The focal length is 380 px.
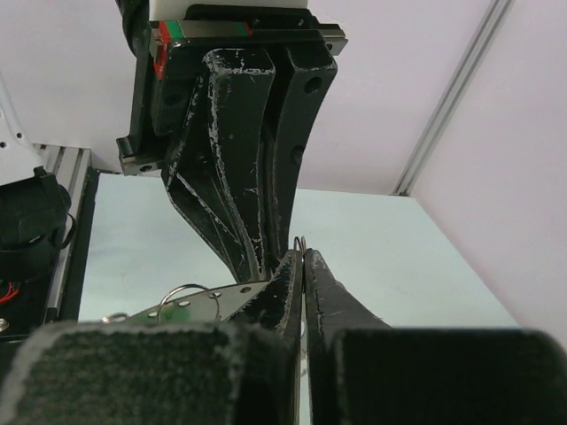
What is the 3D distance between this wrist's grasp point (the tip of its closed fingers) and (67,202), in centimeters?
39.8

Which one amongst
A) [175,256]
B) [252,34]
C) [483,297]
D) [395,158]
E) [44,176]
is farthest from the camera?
[395,158]

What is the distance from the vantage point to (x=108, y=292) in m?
0.507

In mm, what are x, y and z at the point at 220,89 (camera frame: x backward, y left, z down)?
(-123, 20, -39)

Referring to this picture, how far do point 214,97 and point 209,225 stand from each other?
0.269ft

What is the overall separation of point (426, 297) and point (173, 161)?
595 millimetres

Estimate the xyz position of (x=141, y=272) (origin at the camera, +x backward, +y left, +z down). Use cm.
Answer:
(-54.5, 19.8, 8.4)

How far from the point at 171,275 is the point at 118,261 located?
0.076m

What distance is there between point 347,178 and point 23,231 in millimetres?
689

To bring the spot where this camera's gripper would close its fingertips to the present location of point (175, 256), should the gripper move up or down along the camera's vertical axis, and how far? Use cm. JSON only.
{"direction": "down", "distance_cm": 4.8}

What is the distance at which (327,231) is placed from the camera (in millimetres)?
736

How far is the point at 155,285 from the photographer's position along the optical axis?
53.3 cm

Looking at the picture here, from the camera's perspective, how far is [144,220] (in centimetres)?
62.9

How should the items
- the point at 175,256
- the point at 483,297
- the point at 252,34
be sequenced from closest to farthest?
1. the point at 252,34
2. the point at 175,256
3. the point at 483,297

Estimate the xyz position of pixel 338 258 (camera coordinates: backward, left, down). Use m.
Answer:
(-0.679, -0.100, 0.083)

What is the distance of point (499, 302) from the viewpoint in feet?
2.289

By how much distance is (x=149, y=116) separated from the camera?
0.554 ft

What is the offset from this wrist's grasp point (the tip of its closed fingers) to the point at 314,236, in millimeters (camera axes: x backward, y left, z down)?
(-563, -51, 28)

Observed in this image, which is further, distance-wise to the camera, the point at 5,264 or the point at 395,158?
the point at 395,158

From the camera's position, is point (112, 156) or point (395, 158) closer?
point (112, 156)

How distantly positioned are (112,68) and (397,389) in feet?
2.433

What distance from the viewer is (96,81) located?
26.15 inches

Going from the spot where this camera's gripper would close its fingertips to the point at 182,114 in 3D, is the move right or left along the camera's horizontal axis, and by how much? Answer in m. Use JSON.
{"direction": "left", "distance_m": 0.047}

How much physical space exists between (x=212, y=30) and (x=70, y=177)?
2.066ft

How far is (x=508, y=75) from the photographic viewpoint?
0.719m

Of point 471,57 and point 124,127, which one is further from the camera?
point 471,57

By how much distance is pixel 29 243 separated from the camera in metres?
0.447
